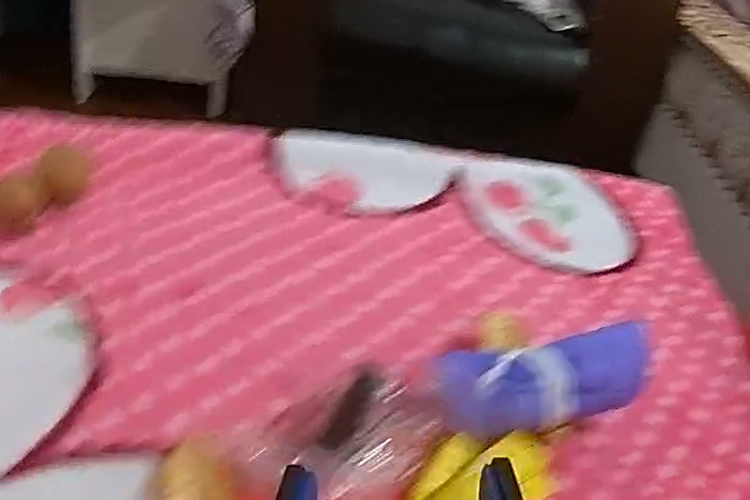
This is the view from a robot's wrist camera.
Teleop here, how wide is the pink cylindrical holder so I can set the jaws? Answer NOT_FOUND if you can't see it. NOT_FOUND
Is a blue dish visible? No
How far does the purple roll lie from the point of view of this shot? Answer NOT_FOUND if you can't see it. 26.8 cm
